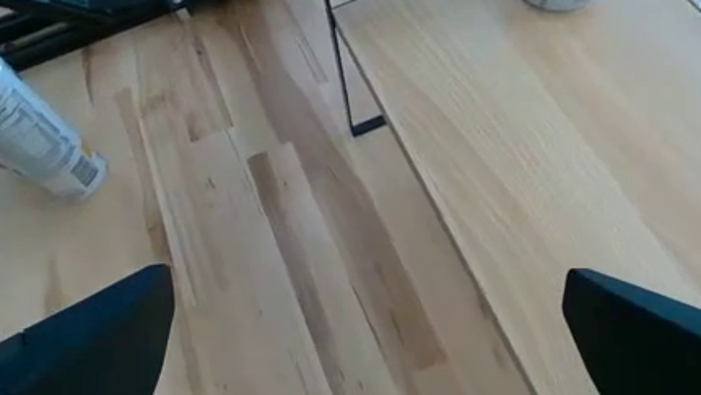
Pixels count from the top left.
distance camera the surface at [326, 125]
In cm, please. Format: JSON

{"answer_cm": 49.0}

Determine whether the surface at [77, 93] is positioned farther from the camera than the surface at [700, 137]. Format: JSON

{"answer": true}

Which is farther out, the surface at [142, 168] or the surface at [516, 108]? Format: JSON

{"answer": "surface at [142, 168]"}

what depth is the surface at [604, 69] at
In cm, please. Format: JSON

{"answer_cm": 30.8}

